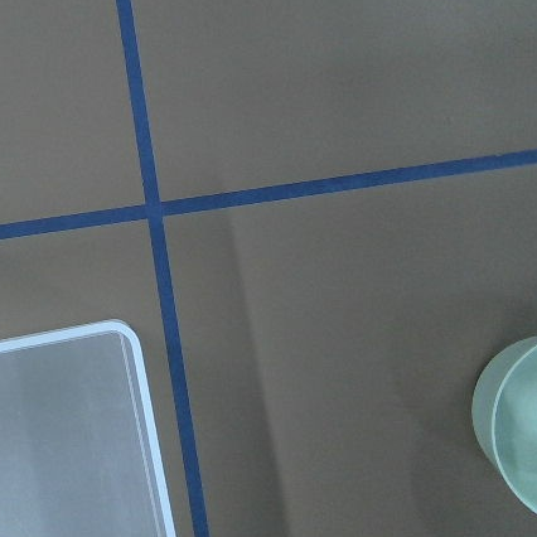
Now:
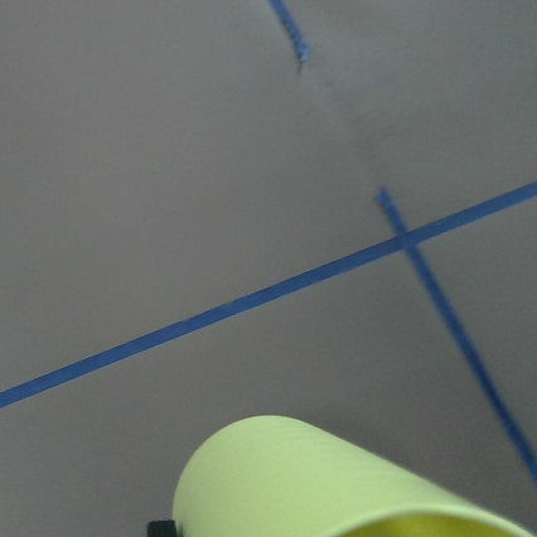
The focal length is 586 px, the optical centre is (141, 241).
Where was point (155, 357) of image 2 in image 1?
[455, 185]
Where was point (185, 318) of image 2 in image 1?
[494, 154]
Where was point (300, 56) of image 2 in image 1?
out of view
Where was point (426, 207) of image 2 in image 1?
out of view
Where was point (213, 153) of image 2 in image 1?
out of view
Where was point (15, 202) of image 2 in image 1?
out of view
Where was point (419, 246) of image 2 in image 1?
out of view
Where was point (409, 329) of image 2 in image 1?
out of view
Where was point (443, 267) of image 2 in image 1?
out of view
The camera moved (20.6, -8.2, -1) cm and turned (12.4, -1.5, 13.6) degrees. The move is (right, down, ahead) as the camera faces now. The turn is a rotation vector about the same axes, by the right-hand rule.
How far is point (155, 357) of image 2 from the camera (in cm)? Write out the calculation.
Match in image 1: (455, 185)
Lens distortion: small
Corrected for the turn = (455, 185) rotated by (-12.4, 1.5, -13.6) degrees = (464, 237)
Disparity in x = 464 - 155 = 309 px
Pixels from centre = 464 - 141 = 323 px
Depth = (focal length × move right - pixels from centre × move ahead) / disparity = (586 × 20.6 - 323 × (-1)) / 309 = (12071.6 - (-323)) / 309 = 12394.6 / 309 = 40.1 cm
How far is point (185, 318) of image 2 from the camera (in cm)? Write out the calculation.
Match in image 1: (494, 154)
Lens distortion: small
Corrected for the turn = (494, 154) rotated by (-12.4, 1.5, -13.6) degrees = (491, 198)
Disparity in x = 491 - 185 = 306 px
Pixels from centre = 491 - 141 = 350 px
Depth = (focal length × move right - pixels from centre × move ahead) / disparity = (586 × 20.6 - 350 × (-1)) / 306 = (12071.6 - (-350)) / 306 = 12421.6 / 306 = 40.6 cm
